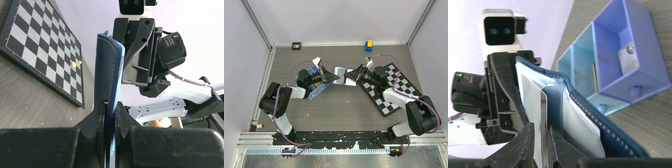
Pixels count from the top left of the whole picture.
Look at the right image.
the pale card at (532, 98) left/right from fingers:
Left: 0.6 cm
TCP to the pale card at (532, 98) along tool axis:
1.9 cm
